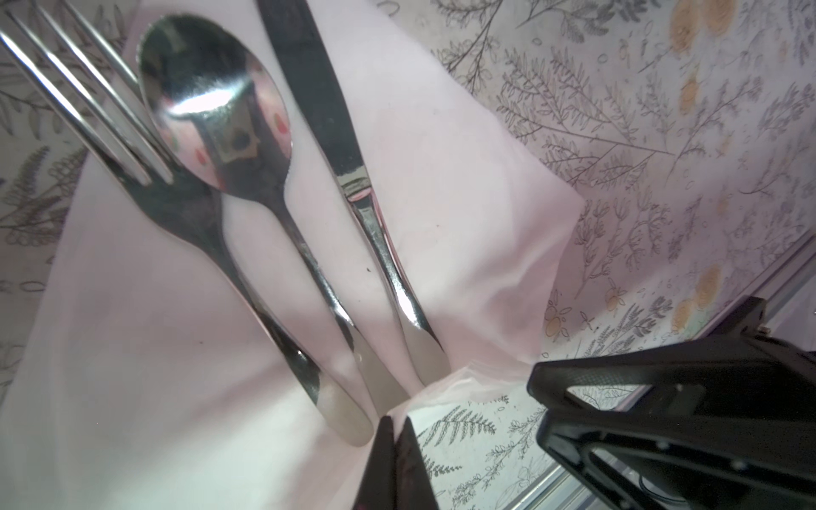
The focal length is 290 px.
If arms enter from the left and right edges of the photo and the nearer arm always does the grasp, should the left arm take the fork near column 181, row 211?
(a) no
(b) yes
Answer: b
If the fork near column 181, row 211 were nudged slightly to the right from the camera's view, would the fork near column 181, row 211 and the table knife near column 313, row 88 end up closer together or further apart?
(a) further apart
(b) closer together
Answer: b
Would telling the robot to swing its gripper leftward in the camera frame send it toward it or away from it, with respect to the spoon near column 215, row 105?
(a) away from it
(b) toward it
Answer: b
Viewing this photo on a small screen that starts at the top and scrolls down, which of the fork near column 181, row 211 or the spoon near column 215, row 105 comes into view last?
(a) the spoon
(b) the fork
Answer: b
